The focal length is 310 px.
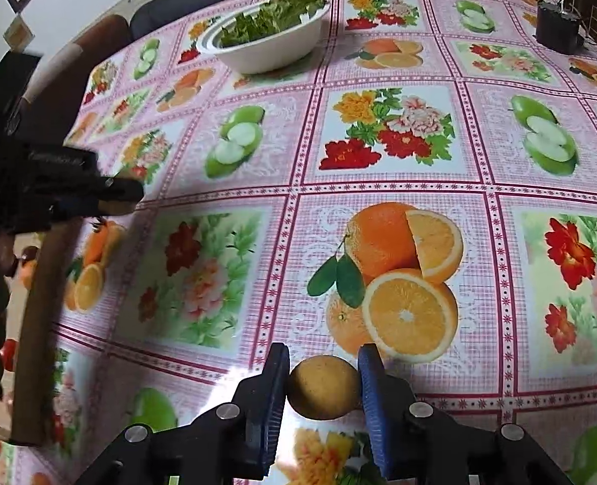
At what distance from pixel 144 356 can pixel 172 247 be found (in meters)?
0.079

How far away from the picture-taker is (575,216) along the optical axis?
0.432ft

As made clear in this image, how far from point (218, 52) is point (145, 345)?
263 mm

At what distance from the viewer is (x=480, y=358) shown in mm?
118

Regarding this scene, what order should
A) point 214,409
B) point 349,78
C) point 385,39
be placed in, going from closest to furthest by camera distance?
point 214,409 → point 349,78 → point 385,39

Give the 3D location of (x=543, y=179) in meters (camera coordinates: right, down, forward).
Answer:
(0.155, -0.046, 0.151)

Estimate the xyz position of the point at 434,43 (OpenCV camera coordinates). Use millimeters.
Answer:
(141, -223, 264)

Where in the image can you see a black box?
[560,24]

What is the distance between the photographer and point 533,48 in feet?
0.755

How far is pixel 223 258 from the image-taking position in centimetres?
19.0

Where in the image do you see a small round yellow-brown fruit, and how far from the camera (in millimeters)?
(323, 387), 100 millimeters

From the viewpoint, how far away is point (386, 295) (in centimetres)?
14.8

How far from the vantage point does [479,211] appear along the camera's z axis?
0.154 metres

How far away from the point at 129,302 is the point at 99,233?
0.330ft

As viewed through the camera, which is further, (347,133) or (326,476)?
(347,133)

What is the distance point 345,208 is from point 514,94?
186mm

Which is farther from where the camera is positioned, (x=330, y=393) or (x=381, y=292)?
(x=381, y=292)

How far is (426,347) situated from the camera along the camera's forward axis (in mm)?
129

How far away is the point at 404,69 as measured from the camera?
9.53 inches
